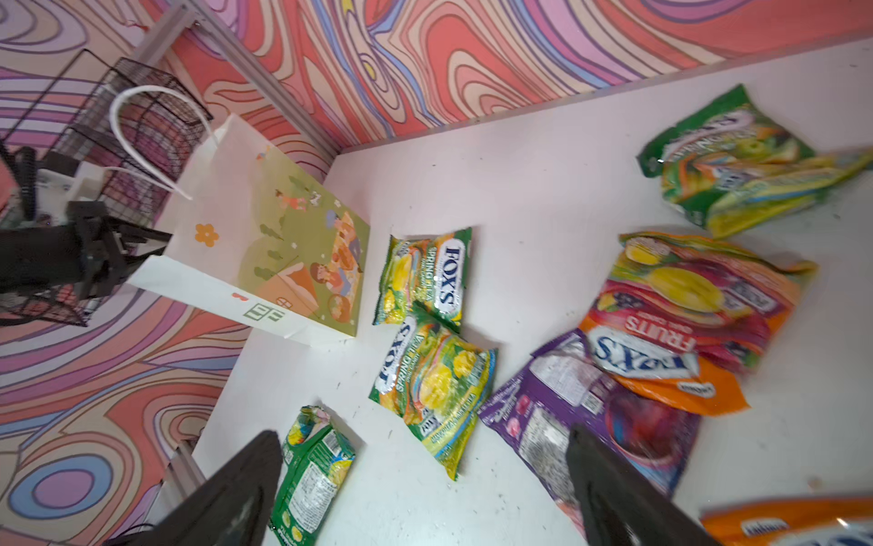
Would shifting the purple packet at (559, 393) a little to the left in the picture bring it closer to the green packet at (425, 268) there? Answer in JSON.
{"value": "yes"}
Suppose you skip the purple packet at (559, 393) except when it is farther from the camera than the green packet at (425, 268). Do you skip the purple packet at (559, 393)? Answer in JSON.
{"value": "yes"}
After a left-right flip of the image, is the green packet at (425, 268) to the right or left of the purple packet at (559, 393)? Answer in JSON.
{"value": "right"}
If a banner gradually covered the image from the top down, which of the purple packet at (559, 393) or the green packet at (425, 268) would be hidden first? Answer in JSON.
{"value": "the green packet"}
